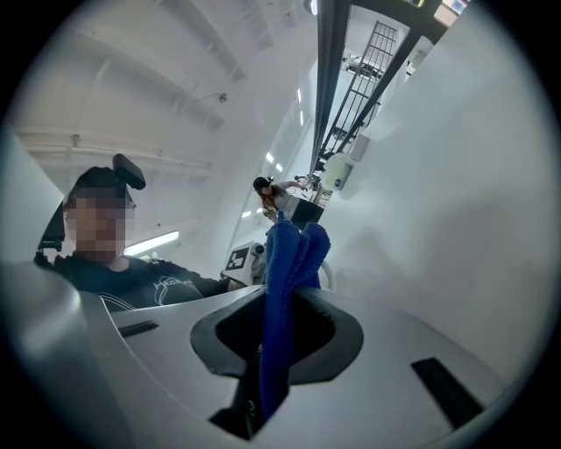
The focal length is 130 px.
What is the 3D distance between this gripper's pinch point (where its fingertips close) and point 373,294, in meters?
0.113

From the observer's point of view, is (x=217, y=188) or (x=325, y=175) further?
(x=217, y=188)

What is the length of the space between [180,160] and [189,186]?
0.728 meters

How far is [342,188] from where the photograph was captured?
46.8 centimetres

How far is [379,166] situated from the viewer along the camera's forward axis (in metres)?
0.229

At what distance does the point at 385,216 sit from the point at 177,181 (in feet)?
11.591

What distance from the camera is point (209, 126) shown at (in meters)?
2.557

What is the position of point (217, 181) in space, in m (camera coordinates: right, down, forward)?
(-1.740, -1.162, 3.411)

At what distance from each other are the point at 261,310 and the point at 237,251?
8.79 inches

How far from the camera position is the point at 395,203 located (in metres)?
0.145

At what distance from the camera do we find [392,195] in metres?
0.158

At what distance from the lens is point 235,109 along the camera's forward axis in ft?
8.787

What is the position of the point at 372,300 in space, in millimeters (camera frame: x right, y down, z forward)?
(100, 84, 116)

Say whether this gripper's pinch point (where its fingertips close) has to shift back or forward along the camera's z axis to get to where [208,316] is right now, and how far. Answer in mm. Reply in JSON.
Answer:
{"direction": "back", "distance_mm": 48}

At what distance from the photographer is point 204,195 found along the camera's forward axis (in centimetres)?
341.6

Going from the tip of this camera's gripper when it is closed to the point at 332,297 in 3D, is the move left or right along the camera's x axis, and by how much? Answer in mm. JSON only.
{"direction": "right", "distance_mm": 44}

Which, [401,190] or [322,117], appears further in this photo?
[322,117]

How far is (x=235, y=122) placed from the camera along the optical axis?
2857mm

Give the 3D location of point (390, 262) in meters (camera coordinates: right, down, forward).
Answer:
(0.119, 0.043, 0.116)

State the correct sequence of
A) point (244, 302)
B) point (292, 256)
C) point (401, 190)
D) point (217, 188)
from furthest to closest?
point (217, 188) → point (401, 190) → point (292, 256) → point (244, 302)

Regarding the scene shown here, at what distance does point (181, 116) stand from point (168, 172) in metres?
1.176

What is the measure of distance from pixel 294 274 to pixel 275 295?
0.070 feet

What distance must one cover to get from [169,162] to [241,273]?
3.114 m

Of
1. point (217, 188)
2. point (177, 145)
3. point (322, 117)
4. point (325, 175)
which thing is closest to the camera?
point (325, 175)

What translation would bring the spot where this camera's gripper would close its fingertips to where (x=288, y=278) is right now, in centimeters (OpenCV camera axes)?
(1.3, -1.1, -1.1)

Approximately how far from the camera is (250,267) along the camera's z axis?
0.840 ft
